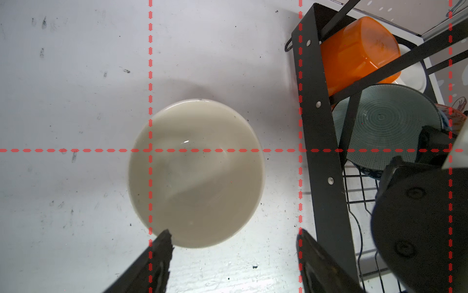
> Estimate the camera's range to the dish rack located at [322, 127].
218 millimeters
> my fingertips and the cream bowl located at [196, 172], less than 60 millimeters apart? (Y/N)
N
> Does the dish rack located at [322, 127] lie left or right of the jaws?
right
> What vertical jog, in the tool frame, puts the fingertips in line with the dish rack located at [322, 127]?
up 8 millimeters
